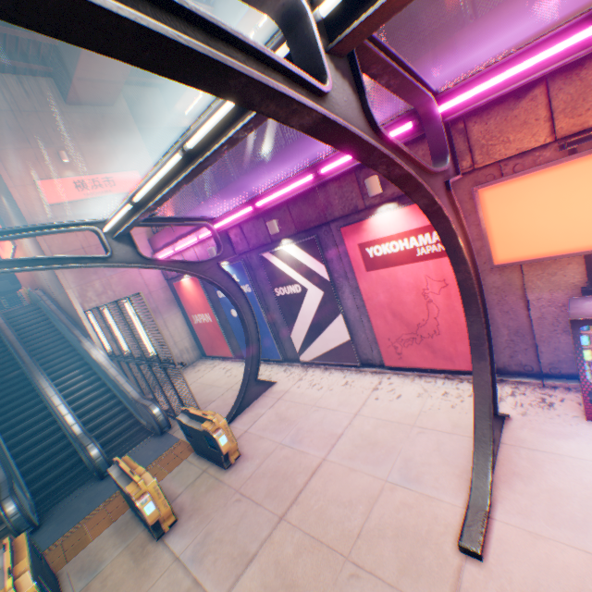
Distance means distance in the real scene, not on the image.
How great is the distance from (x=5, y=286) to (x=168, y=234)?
214 ft

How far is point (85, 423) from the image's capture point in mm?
11273

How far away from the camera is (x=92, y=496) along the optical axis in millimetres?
8445

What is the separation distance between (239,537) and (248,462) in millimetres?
1887

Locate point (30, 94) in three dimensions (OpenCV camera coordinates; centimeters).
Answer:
(-1152, -871, 1282)

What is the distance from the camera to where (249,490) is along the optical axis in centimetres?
661

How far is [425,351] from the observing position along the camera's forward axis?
7.86 metres

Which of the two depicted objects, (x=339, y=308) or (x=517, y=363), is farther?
(x=339, y=308)

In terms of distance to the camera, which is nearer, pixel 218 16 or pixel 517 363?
pixel 517 363

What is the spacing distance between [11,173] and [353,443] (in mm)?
16358

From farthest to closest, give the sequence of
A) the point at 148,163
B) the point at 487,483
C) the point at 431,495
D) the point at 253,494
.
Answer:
1. the point at 148,163
2. the point at 253,494
3. the point at 431,495
4. the point at 487,483

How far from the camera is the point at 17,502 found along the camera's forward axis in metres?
7.61

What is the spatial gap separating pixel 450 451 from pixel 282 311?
666cm

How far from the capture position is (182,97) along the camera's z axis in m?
16.6

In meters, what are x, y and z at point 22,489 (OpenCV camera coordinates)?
(-7.97, 5.65, 8.63)

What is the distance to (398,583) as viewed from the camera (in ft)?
13.5

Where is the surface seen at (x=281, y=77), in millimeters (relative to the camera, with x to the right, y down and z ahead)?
(-110, -1680, 2273)

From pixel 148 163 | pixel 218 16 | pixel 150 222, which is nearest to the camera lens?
pixel 150 222

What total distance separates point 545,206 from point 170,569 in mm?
9405

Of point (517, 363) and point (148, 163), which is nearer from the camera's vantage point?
point (517, 363)

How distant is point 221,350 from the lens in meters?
15.1

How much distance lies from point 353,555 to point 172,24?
6.52 m

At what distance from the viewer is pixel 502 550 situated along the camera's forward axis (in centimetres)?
404
